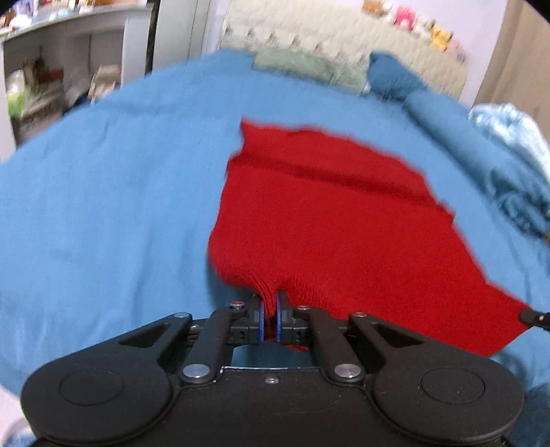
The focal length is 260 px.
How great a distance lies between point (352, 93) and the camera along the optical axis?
1136mm

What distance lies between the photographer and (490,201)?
56.4 cm

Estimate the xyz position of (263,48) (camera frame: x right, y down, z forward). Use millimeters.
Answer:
(-48, -1062, 1137)

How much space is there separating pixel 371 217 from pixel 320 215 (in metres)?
0.084

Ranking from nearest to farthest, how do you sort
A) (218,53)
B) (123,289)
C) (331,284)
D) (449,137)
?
(123,289) < (331,284) < (449,137) < (218,53)

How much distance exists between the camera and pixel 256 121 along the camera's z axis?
522 mm

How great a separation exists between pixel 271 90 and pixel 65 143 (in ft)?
2.205

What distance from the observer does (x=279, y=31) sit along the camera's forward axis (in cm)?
124.0

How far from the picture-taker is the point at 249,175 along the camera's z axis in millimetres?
350

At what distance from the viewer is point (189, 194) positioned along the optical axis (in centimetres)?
30.1

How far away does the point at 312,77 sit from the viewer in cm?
111.7

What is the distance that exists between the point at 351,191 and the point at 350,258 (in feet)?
0.479

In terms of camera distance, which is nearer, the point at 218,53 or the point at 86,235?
the point at 86,235

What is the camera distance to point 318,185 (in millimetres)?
370

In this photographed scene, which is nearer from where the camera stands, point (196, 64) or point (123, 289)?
point (123, 289)

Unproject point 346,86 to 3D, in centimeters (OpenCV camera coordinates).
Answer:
(38.9, -80.0, 112.8)

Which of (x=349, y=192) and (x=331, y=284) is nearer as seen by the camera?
(x=331, y=284)

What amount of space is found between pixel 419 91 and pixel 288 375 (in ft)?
4.885

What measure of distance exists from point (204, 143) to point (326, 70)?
1.085 m

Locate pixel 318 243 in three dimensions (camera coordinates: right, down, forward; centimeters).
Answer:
(5.1, 0.5, 28.1)

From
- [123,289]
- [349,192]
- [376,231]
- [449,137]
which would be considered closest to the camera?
[123,289]

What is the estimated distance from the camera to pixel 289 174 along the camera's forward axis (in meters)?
0.376

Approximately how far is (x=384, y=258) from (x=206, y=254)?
206mm
